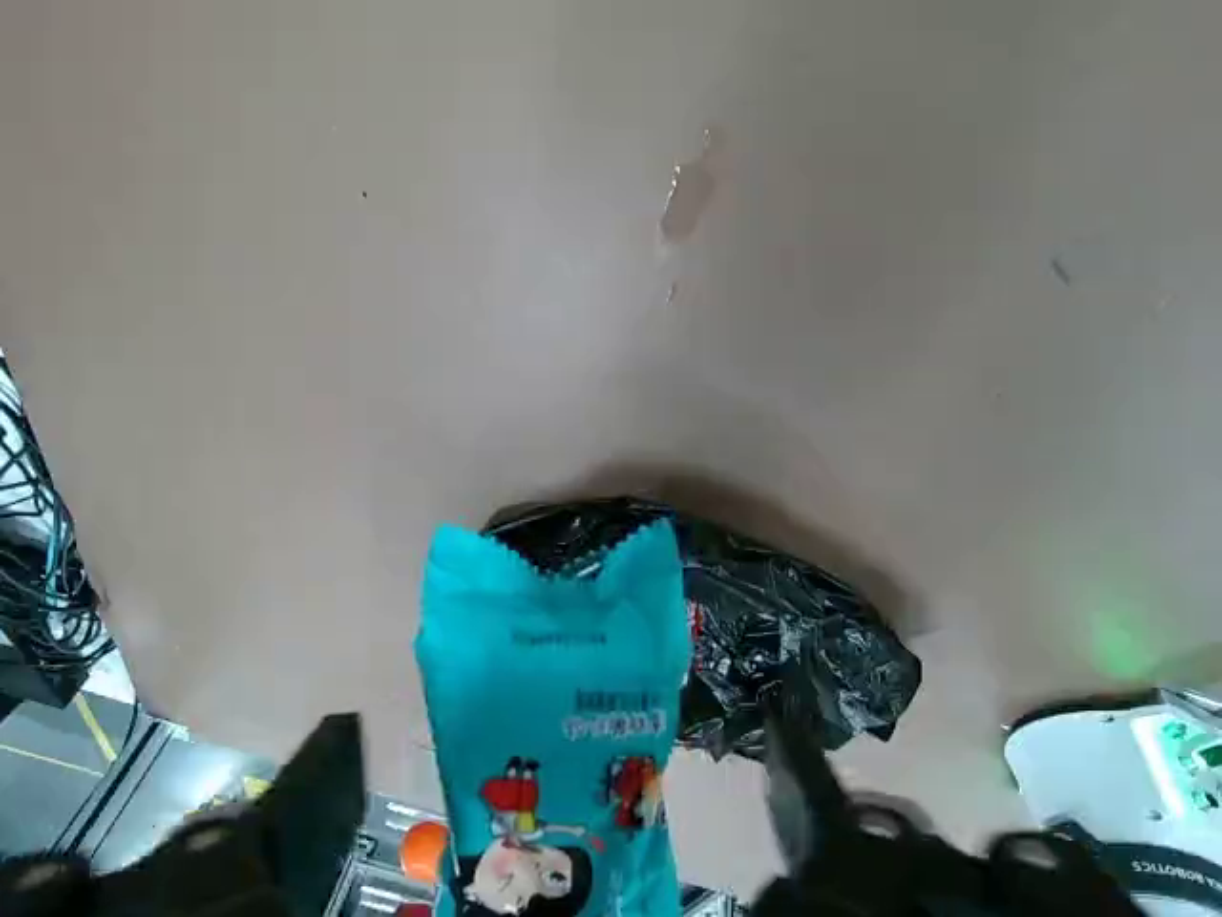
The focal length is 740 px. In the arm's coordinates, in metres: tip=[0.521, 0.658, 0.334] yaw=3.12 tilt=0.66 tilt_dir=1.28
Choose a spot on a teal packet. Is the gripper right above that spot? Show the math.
Teal packet: at (554, 673)
Where the gripper would land: (719, 154)
Offset right in the image ≈ -0.015 m
Offset up in the image ≈ -0.040 m
Image right, in the arm's axes = (cos(yaw), sin(yaw)) = (cos(3.12), sin(3.12)) = (-1.000, 0.022)
Image up, in the arm's axes = (-sin(yaw), cos(yaw)) = (-0.022, -1.000)
Move = offset right × image right + offset up × image up = -0.015 × (-1.000, 0.022) + (-0.040) × (-0.022, -1.000) = (0.016, 0.040) m
Goal = tip + move = (0.521, 0.658) + (0.016, 0.040) = (0.537, 0.698) m
Length of the move = √(0.016² + 0.040²) = 0.043 m
Lined up (within 0.02 m)? 0.043 ≥ 0.02, so no
